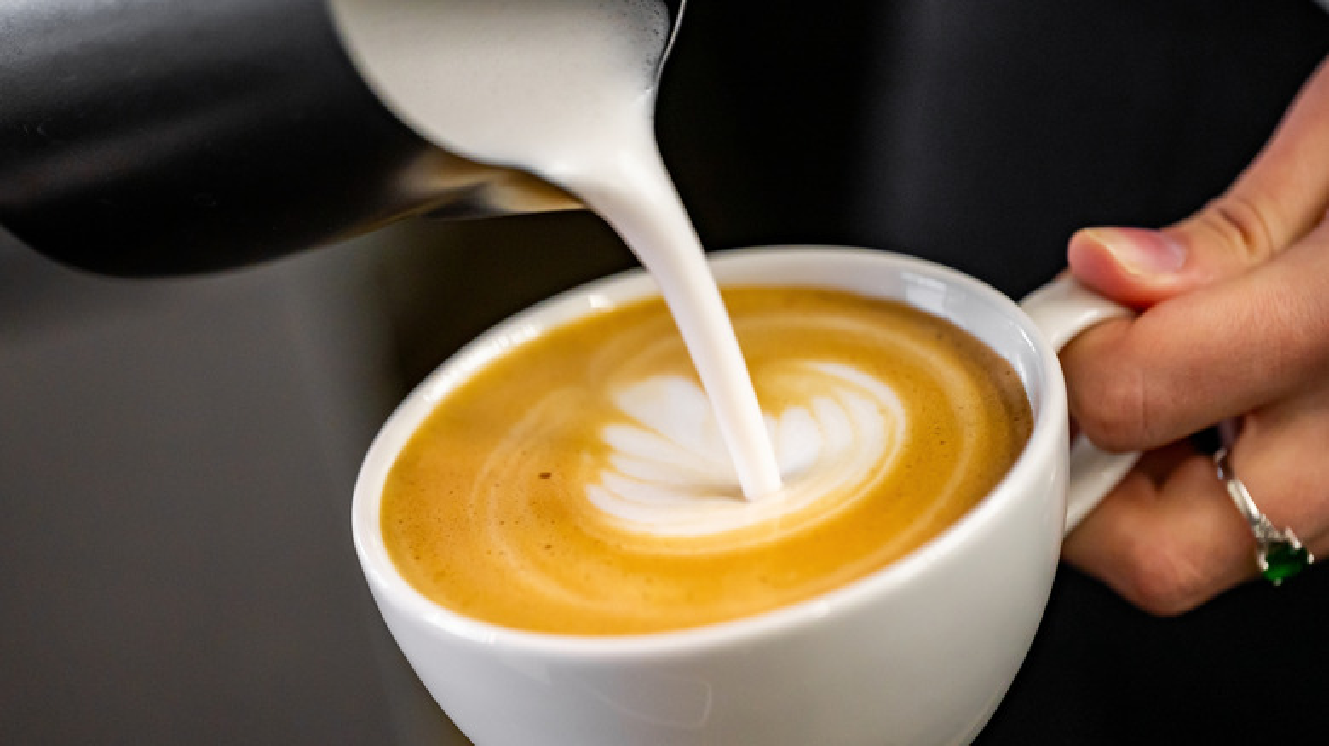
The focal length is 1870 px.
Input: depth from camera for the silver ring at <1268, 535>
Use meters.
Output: 0.290 m
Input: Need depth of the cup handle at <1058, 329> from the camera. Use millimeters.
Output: 267 mm
